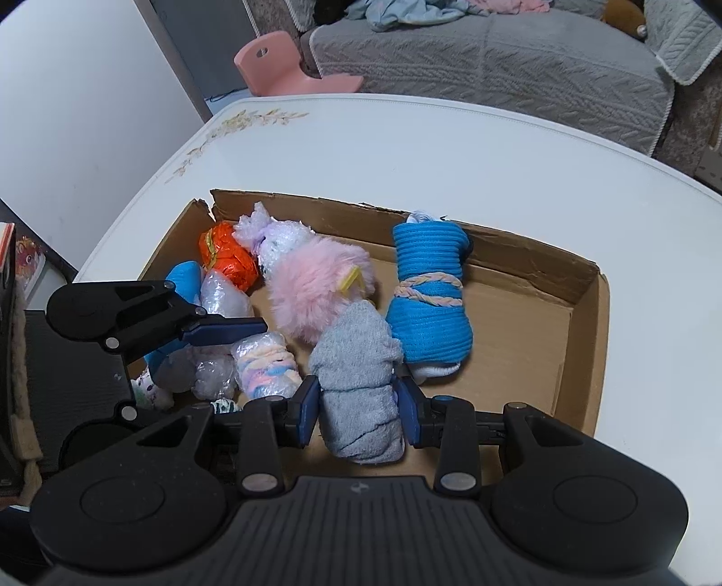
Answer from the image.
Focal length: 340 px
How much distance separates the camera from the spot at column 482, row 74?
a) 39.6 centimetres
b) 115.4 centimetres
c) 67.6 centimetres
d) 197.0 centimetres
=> c)
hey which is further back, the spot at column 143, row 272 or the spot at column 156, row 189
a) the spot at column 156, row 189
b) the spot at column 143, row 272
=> a)
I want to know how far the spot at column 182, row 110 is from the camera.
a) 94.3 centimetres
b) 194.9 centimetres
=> a)
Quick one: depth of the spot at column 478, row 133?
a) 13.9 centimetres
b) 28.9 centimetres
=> b)
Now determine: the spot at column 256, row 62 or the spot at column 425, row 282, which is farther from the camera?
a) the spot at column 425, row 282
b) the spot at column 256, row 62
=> b)
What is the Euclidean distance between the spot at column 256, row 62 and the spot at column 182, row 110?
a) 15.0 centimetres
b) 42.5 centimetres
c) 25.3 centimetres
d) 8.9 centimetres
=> b)
